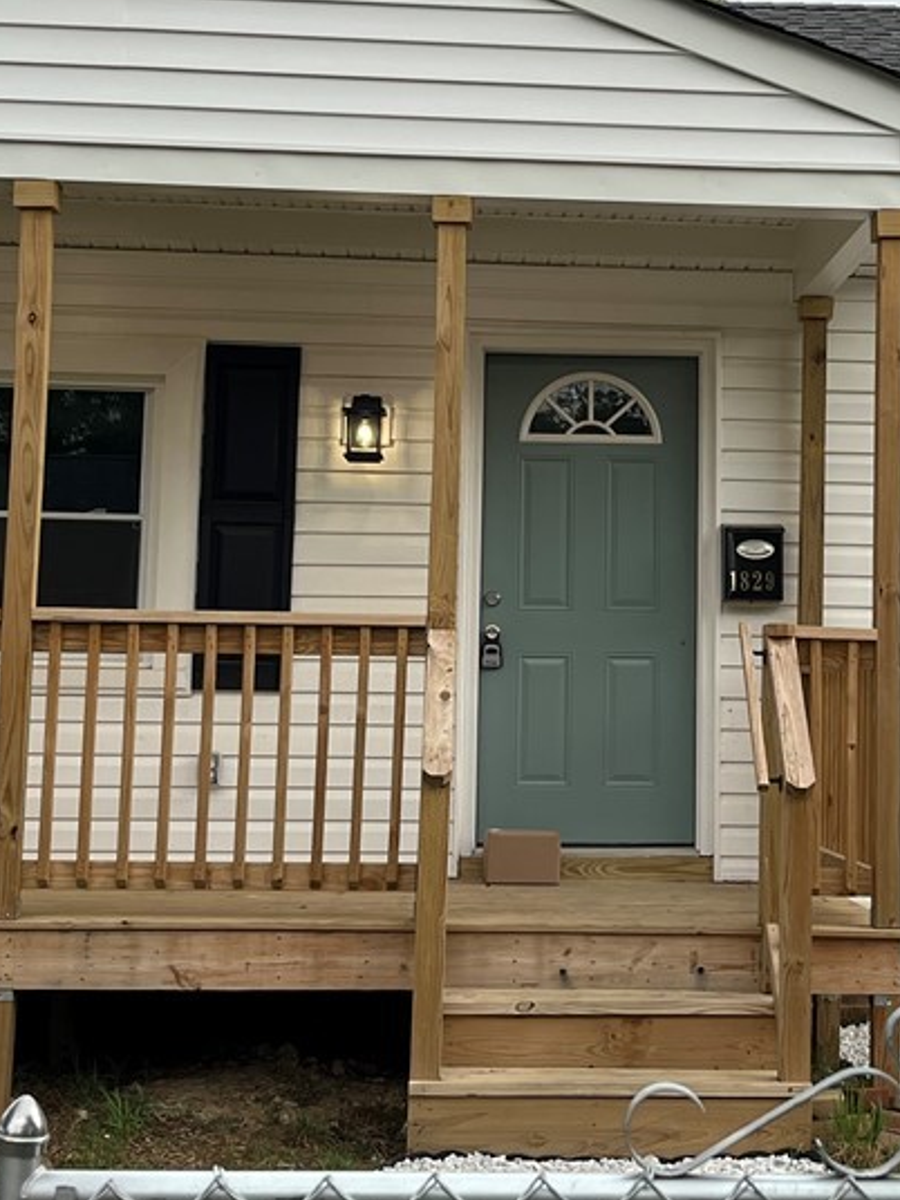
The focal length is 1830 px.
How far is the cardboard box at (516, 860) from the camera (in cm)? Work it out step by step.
Edge pixels: (481, 857), (562, 857)
True size: about 29.5 cm
Size in the image = 562 - 481 = 81 px
Depth = focal length * true size / size in the image = 1830 * 29.5 / 81 = 666.5 cm
